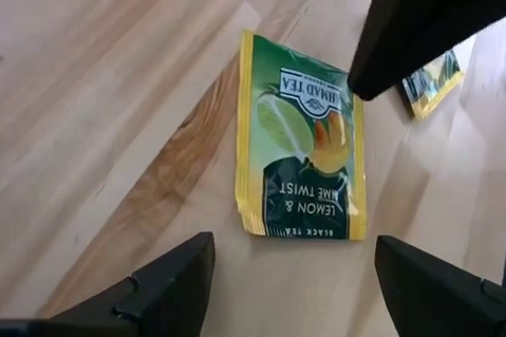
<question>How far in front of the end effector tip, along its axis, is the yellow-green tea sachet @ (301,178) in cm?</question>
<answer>2.5</answer>
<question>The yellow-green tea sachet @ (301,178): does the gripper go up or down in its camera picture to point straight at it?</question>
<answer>up</answer>
